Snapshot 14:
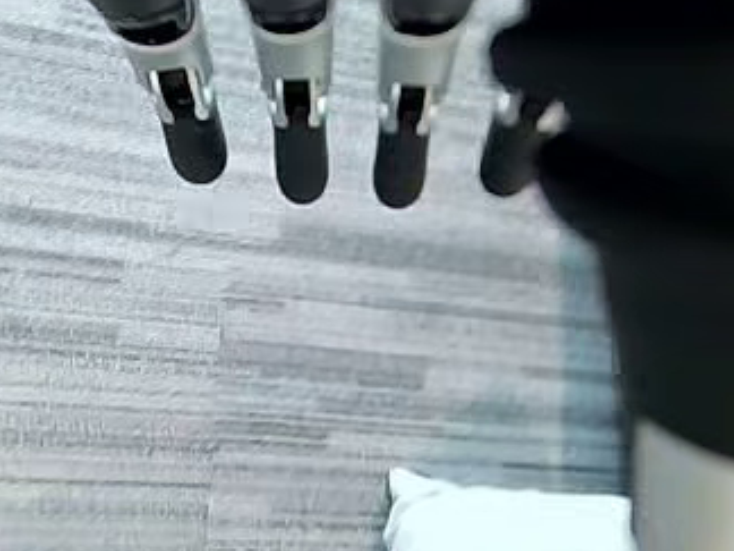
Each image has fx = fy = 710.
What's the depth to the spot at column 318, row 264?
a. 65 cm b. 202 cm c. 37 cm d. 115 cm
a
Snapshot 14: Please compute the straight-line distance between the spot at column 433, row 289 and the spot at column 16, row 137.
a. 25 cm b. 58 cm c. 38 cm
c
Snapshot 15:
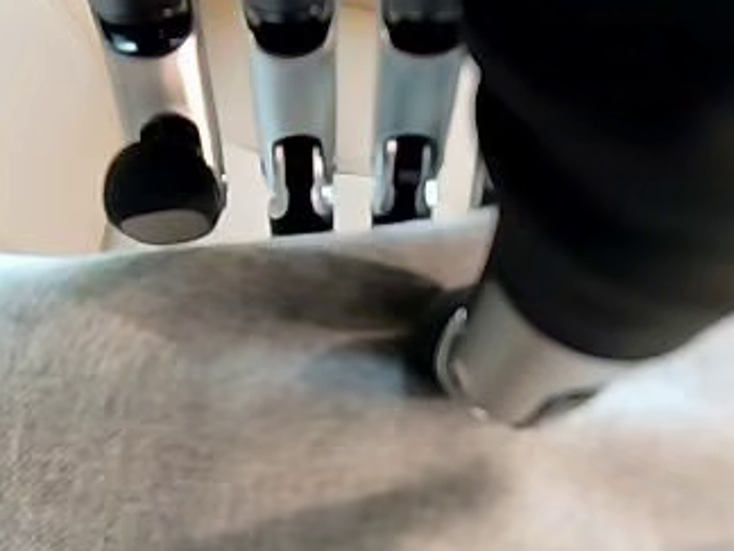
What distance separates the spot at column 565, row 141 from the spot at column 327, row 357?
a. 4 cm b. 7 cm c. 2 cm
b
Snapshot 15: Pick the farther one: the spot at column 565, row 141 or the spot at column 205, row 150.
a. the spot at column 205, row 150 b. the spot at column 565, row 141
a
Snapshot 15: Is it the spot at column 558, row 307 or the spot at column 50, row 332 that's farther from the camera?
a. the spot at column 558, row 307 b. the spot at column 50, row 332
b
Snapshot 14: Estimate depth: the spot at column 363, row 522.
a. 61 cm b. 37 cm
a
